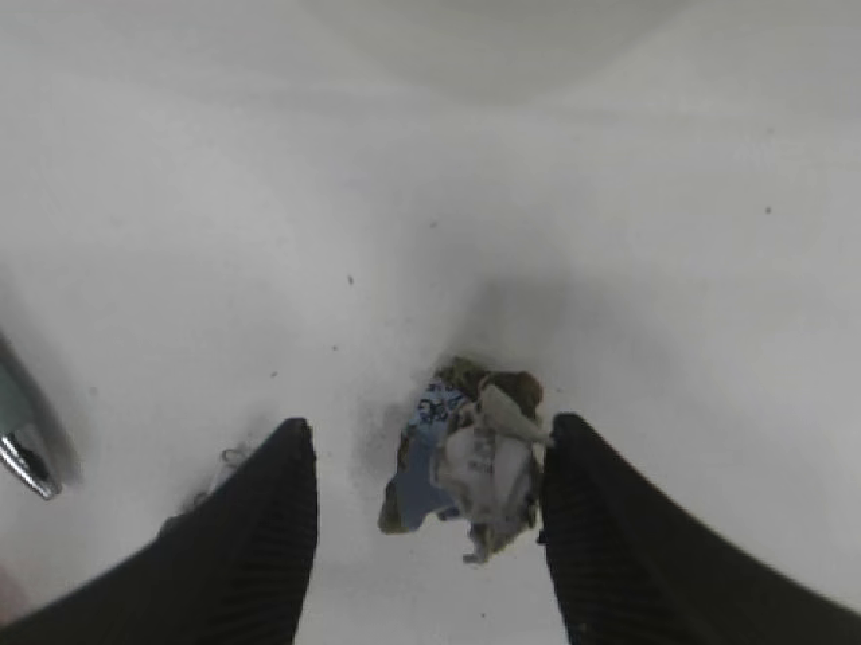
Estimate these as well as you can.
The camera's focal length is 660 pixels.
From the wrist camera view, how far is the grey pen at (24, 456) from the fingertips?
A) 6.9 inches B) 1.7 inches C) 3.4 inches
C)
